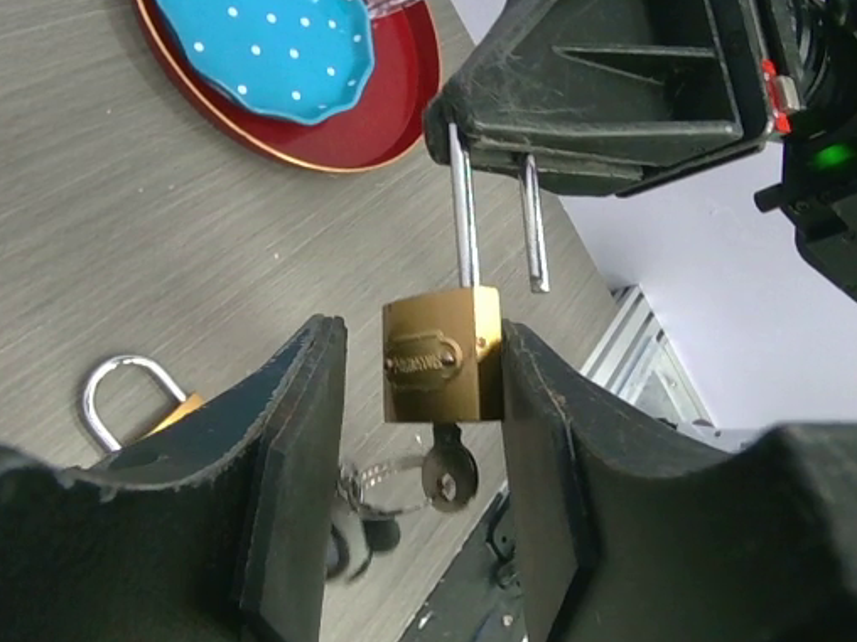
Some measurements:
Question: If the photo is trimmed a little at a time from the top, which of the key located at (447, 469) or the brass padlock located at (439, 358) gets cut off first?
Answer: the brass padlock

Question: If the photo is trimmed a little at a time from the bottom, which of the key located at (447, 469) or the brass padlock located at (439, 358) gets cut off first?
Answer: the key

